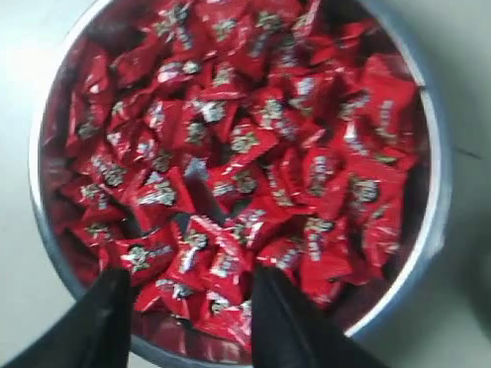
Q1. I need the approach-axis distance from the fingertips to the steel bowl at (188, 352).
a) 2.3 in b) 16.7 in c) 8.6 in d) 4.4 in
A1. d

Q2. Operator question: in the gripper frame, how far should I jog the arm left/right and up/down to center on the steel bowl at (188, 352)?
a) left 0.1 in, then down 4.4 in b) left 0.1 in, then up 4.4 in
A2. a

